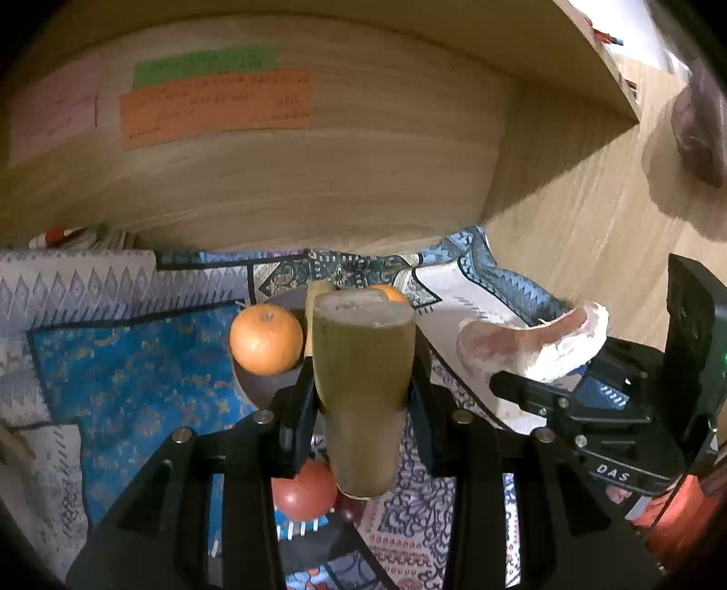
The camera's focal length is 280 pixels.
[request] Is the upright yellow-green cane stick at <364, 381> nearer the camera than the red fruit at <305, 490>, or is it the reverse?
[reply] The upright yellow-green cane stick
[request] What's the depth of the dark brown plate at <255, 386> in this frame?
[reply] 22 centimetres
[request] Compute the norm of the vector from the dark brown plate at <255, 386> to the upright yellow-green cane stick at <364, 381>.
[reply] 18 centimetres
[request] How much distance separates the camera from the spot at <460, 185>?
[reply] 40 centimetres
